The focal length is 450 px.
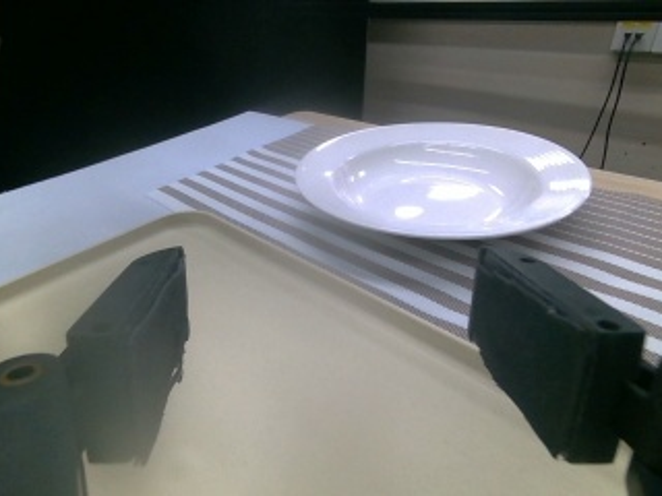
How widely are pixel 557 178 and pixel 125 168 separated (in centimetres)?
41.7

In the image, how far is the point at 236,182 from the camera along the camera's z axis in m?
0.427

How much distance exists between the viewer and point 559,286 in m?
0.082

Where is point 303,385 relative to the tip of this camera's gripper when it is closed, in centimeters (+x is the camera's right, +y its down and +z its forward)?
(-1.2, 6.0, 10.5)

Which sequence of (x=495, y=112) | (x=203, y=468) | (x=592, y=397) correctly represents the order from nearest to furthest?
(x=592, y=397)
(x=203, y=468)
(x=495, y=112)

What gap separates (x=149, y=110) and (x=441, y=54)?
3.491 feet

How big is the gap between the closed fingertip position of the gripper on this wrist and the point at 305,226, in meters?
0.242

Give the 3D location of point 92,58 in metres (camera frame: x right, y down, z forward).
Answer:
(-0.386, -0.306, 0.689)

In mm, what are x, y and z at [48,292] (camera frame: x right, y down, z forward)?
(-191, 30, 286)

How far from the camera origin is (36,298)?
0.922ft

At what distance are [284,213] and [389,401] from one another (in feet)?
0.662

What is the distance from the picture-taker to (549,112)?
1.410 metres

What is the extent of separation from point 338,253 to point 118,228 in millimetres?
190

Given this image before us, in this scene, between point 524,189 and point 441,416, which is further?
point 524,189

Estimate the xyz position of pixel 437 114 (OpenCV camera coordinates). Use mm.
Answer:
(366, -465, 1606)

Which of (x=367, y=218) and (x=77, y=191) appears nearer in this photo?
(x=367, y=218)

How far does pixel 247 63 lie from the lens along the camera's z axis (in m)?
0.962

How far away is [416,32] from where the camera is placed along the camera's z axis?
1.525 metres

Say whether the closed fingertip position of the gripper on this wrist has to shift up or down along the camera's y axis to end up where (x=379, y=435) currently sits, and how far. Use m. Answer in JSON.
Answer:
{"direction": "down", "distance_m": 0.074}

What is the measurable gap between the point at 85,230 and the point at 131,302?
34.1 centimetres

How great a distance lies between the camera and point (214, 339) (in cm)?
24.6

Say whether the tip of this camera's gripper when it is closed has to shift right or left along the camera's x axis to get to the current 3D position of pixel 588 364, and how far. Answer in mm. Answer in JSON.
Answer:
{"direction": "right", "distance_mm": 40}

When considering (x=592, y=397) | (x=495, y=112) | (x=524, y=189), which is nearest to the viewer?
(x=592, y=397)

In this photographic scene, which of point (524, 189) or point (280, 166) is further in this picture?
point (280, 166)

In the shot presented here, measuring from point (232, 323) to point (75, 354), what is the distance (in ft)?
0.647

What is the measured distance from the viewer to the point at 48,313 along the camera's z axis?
0.879 ft

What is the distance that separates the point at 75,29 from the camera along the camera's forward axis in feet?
2.156
